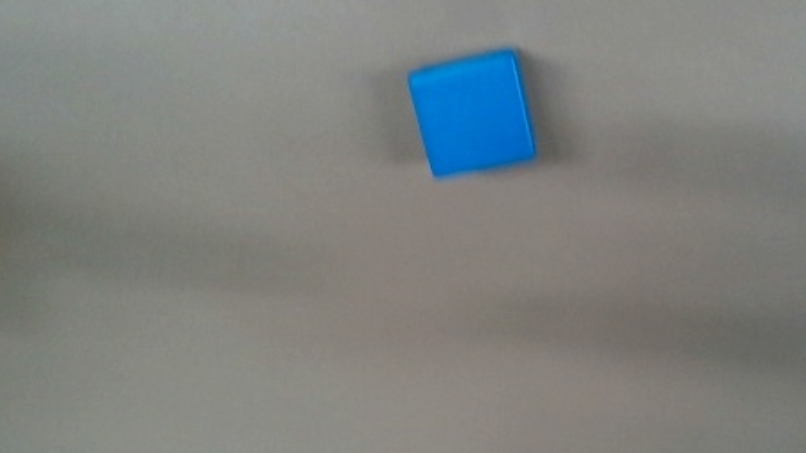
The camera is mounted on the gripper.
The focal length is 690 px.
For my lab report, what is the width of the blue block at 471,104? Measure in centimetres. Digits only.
5.0
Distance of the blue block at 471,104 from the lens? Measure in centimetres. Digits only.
30.9
